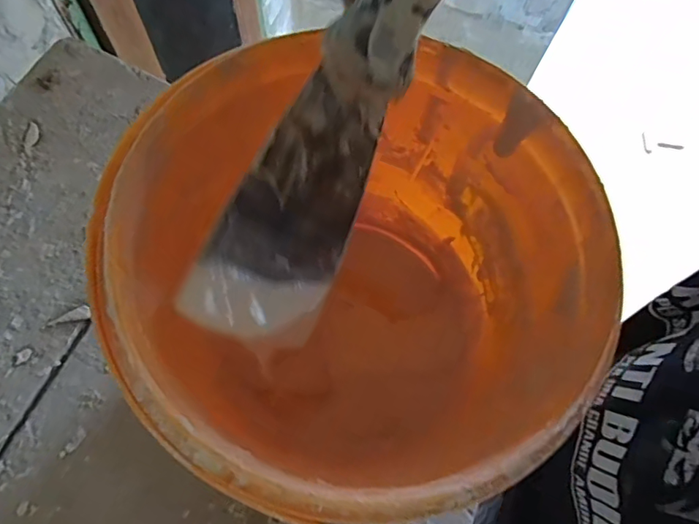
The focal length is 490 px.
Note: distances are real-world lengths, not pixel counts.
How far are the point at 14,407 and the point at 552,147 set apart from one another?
1.005ft

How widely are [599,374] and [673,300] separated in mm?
284

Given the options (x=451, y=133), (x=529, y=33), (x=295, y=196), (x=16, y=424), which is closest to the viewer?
(x=295, y=196)

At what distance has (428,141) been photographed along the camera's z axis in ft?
0.750

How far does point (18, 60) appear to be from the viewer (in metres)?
0.511

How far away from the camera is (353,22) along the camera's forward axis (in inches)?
5.82

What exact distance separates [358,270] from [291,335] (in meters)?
0.152

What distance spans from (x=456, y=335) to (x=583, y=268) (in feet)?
0.419

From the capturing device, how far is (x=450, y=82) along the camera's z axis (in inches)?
7.65

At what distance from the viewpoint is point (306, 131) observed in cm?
15.7

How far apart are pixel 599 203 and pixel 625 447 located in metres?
0.232

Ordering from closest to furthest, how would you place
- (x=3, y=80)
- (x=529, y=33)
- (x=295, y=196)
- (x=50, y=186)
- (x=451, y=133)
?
(x=295, y=196) < (x=451, y=133) < (x=50, y=186) < (x=3, y=80) < (x=529, y=33)

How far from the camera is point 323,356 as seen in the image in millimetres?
292

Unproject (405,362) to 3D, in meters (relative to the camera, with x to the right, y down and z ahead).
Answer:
(0.032, 0.058, 0.289)

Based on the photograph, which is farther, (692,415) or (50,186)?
(50,186)

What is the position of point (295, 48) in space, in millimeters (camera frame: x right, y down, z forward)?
(-21, -81, 183)

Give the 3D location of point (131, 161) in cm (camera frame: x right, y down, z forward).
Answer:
(-7.1, -3.3, 15.6)

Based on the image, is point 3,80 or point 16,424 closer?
point 16,424

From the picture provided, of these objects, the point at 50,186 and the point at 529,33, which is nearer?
the point at 50,186

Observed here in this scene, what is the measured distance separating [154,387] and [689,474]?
0.274 m

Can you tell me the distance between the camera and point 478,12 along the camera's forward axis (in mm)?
1071

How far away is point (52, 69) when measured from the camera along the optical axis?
347 millimetres

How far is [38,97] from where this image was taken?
1.109ft
